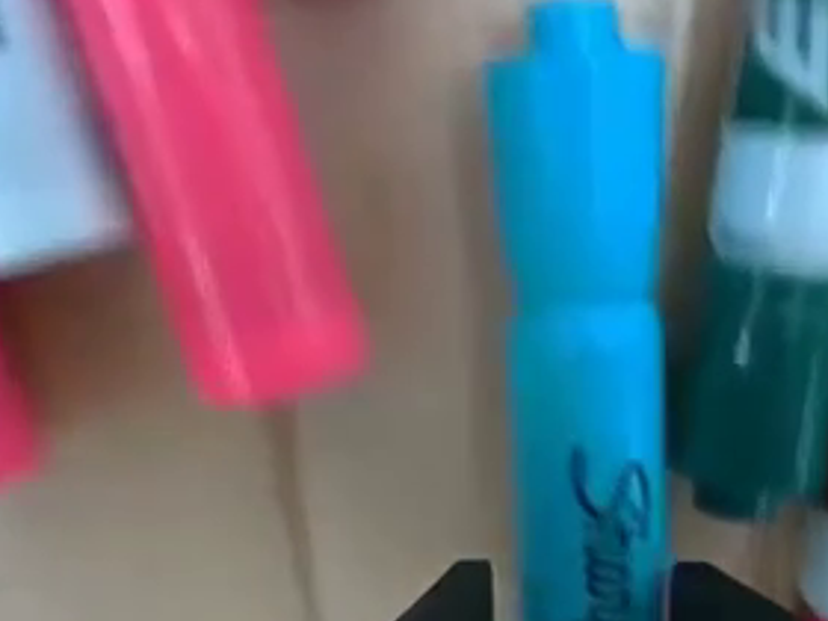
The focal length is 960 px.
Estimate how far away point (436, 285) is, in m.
0.110
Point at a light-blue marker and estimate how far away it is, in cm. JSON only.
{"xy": [578, 96], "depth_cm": 9.0}
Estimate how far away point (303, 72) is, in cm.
10.2
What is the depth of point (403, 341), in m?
0.111
